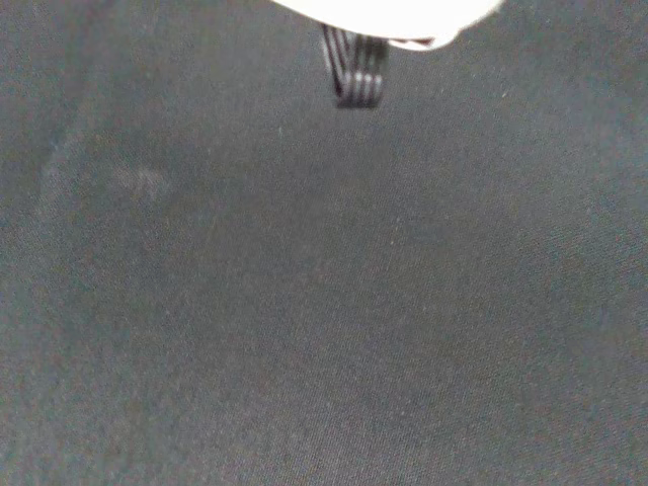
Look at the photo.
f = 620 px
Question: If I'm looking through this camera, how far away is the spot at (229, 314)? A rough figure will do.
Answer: 18 centimetres

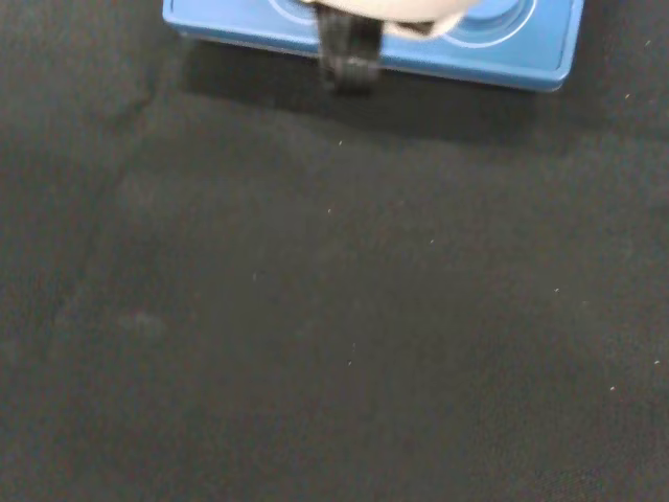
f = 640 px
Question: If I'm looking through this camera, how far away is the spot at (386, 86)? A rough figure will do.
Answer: 26 centimetres

